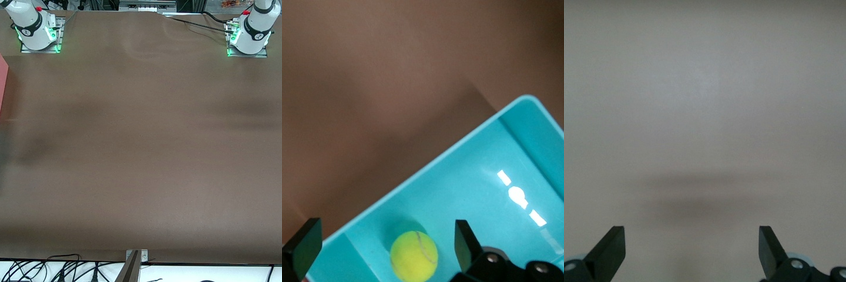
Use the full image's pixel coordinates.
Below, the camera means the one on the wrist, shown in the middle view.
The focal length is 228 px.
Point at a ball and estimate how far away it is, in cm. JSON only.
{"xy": [414, 256], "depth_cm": 27.6}
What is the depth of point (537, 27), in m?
0.305
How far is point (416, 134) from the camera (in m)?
0.330
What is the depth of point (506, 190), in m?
0.320
